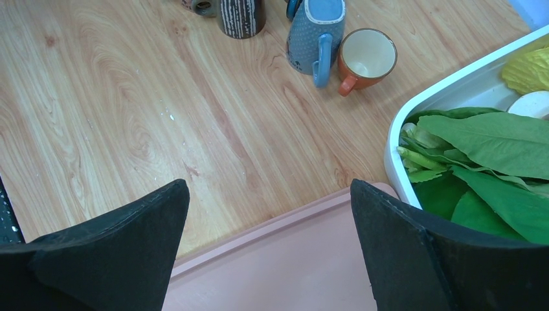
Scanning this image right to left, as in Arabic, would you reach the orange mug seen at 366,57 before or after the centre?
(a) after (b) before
(b) before
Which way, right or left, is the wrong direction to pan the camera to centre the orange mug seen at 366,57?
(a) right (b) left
(b) left
